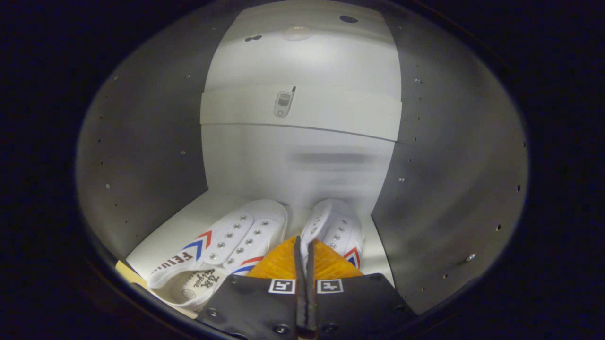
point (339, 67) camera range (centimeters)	17.5
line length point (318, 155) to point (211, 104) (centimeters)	22.5
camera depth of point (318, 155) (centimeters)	23.8
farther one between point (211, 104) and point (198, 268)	point (211, 104)
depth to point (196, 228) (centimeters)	17.4
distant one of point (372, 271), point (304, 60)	point (304, 60)
